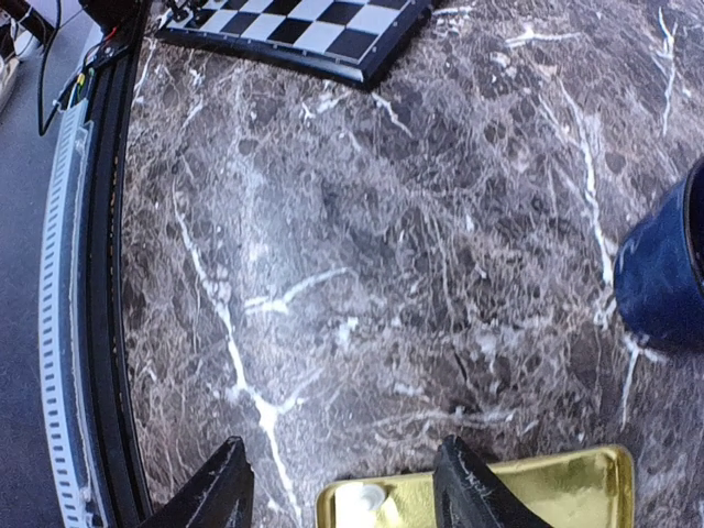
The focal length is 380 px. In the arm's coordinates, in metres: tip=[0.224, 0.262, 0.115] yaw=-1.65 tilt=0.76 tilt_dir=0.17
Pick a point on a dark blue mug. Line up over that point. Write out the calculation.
Dark blue mug: at (658, 283)
Spot straight below the gripper: (389, 414)
Offset right in the picture ≈ 0.128 m
Offset up in the picture ≈ 0.050 m
Picture right, in the arm's axes = (cos(yaw), sin(yaw)) = (cos(-1.65), sin(-1.65)) = (-0.079, -0.997)
Picture up, in the arm's axes = (-sin(yaw), cos(yaw)) = (0.997, -0.079)
Move = offset right · picture right + offset up · picture up = 0.128 · (-0.079, -0.997) + 0.050 · (0.997, -0.079) = (0.040, -0.132) m
New position = tip + move = (0.224, 0.262) + (0.040, -0.132) = (0.264, 0.130) m
Length of the move = √(0.040² + (-0.132)²) = 0.138 m
Lined up before moving (within 0.02 m)? 0.138 ≥ 0.02, so no
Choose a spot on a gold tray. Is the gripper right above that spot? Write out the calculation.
Gold tray: at (583, 488)
Spot straight below the gripper: (389, 414)
Offset right in the picture ≈ 0.109 m
Offset up in the picture ≈ -0.052 m
Picture right, in the arm's axes = (cos(yaw), sin(yaw)) = (cos(-1.65), sin(-1.65)) = (-0.079, -0.997)
Picture up, in the arm's axes = (-sin(yaw), cos(yaw)) = (0.997, -0.079)
Move = offset right · picture right + offset up · picture up = 0.109 · (-0.079, -0.997) + (-0.052) · (0.997, -0.079) = (-0.060, -0.105) m
New position = tip + move = (0.224, 0.262) + (-0.060, -0.105) = (0.164, 0.157) m
Length of the move = √((-0.060)² + (-0.105)²) = 0.121 m
Lined up (within 0.02 m)? 0.121 ≥ 0.02, so no
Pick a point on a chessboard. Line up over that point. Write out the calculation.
Chessboard: at (348, 41)
Spot straight below the gripper: (389, 414)
Offset right in the picture ≈ -0.016 m
Offset up in the picture ≈ 0.256 m
Picture right, in the arm's axes = (cos(yaw), sin(yaw)) = (cos(-1.65), sin(-1.65)) = (-0.079, -0.997)
Picture up, in the arm's axes = (-sin(yaw), cos(yaw)) = (0.997, -0.079)
Move = offset right · picture right + offset up · picture up = -0.016 · (-0.079, -0.997) + 0.256 · (0.997, -0.079) = (0.256, -0.004) m
New position = tip + move = (0.224, 0.262) + (0.256, -0.004) = (0.480, 0.258) m
Length of the move = √(0.256² + (-0.004)²) = 0.256 m
Lined up before moving (within 0.02 m)? 0.256 ≥ 0.02, so no
